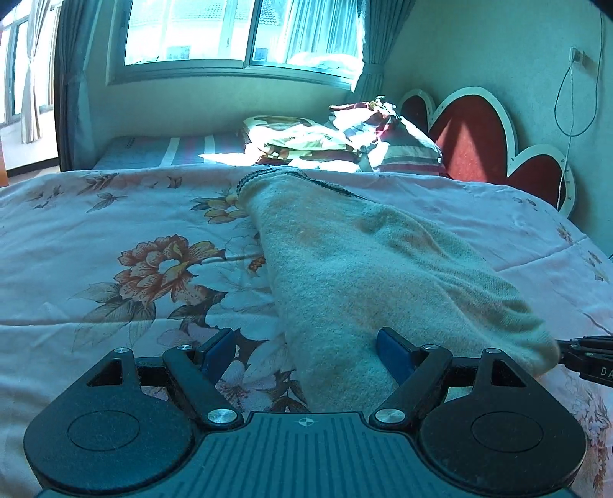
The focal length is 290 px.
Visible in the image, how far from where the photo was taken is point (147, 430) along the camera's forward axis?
49 millimetres

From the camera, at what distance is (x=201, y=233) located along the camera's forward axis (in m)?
0.28

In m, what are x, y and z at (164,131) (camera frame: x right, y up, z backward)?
(-0.883, 0.825, -1.470)

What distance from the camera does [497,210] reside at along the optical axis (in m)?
0.52

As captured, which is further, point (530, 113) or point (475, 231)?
point (530, 113)

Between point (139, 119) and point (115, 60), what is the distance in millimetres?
469

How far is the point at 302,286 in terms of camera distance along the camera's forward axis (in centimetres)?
18.1

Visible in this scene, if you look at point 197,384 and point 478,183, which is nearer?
point 197,384

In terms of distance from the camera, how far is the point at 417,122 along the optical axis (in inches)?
67.26

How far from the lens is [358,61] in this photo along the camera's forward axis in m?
1.58

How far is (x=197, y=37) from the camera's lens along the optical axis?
4.282 feet

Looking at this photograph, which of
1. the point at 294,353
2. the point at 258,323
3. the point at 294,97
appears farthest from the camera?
the point at 294,97

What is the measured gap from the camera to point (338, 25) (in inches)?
57.98

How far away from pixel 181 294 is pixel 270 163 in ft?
3.57

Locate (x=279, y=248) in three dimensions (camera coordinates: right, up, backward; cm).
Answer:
(-2.1, 1.2, -21.4)

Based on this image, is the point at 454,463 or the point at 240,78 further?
the point at 240,78

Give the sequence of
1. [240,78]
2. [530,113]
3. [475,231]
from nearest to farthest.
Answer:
[475,231] < [530,113] < [240,78]

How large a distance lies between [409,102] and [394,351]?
7.044ft

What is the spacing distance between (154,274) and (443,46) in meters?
2.14

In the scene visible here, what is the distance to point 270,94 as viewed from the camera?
1583mm

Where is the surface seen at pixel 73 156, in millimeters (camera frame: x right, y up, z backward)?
(-1377, 642, -1172)

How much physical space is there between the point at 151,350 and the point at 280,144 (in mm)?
1167

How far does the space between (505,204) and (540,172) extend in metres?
0.80
